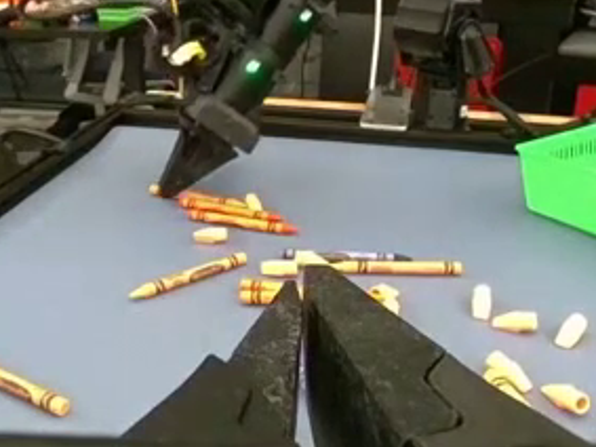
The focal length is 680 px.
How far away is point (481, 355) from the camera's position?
1.355 feet

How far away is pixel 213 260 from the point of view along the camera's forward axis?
0.50m

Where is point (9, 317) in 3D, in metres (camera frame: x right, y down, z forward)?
(-0.183, 0.060, 0.419)

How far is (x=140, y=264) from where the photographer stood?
488 mm

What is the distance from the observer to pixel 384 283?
48.5 cm

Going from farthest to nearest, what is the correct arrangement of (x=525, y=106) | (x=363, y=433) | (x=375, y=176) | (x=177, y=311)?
1. (x=525, y=106)
2. (x=375, y=176)
3. (x=177, y=311)
4. (x=363, y=433)

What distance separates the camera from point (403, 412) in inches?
2.59

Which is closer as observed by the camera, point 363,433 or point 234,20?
point 363,433

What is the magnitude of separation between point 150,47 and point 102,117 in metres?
1.54

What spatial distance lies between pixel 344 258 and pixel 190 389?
1.449ft

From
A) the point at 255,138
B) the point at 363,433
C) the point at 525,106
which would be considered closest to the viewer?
the point at 363,433

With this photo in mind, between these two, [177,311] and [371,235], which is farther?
[371,235]

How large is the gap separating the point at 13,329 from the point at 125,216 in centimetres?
17.4

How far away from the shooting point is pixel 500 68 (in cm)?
107.5

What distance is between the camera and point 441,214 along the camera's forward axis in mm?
596

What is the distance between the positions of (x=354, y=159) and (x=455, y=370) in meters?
0.64

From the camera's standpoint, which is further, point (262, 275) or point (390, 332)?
point (262, 275)

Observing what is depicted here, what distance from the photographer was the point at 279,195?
62.0 cm

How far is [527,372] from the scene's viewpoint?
40.1 centimetres

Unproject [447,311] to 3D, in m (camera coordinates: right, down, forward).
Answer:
(0.094, 0.055, 0.455)

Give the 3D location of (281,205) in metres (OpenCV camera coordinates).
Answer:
(-0.017, -0.016, 0.596)

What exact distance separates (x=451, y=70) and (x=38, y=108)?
133.76 inches

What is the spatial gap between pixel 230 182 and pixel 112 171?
119mm
